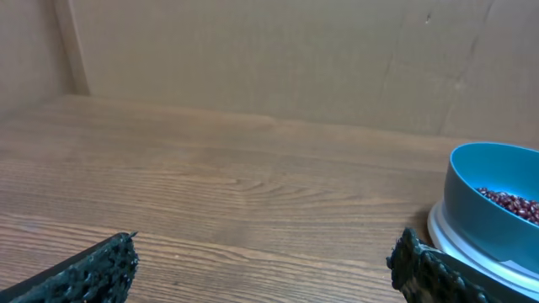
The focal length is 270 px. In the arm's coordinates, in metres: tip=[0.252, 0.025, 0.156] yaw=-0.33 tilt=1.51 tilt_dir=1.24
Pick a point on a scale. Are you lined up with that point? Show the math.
Scale: pixel (506, 272)
Where the gripper would land if it went straight down: below the image
Error right in the image ≈ 0.233 m
Error up in the image ≈ 0.099 m
Image right, in the arm's axes = (cos(yaw), sin(yaw)) = (cos(-0.33), sin(-0.33)) = (0.946, -0.324)
Image up, in the arm's axes = (-sin(yaw), cos(yaw)) = (0.324, 0.946)
Move = error right × image right + error up × image up = 0.233 × (0.946, -0.324) + 0.099 × (0.324, 0.946) = (0.252, 0.018) m
Goal = tip + move = (0.252, 0.025) + (0.252, 0.018) = (0.504, 0.043) m
Distance to move = √(0.252² + 0.018²) = 0.253 m
Lined up (within 0.02 m)? 0.253 ≥ 0.02, so no
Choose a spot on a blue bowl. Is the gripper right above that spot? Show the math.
Blue bowl: pixel (497, 167)
Where the gripper would land if it went straight down: below the image
Error right in the image ≈ 0.290 m
Error up in the image ≈ 0.219 m
Image right, in the arm's axes = (cos(yaw), sin(yaw)) = (cos(-0.33), sin(-0.33)) = (0.946, -0.324)
Image up, in the arm's axes = (-sin(yaw), cos(yaw)) = (0.324, 0.946)
Move = error right × image right + error up × image up = 0.290 × (0.946, -0.324) + 0.219 × (0.324, 0.946) = (0.345, 0.113) m
Goal = tip + move = (0.252, 0.025) + (0.345, 0.113) = (0.597, 0.138) m
Distance to move = √(0.345² + 0.113²) = 0.363 m
Lined up (within 0.02 m)? 0.363 ≥ 0.02, so no
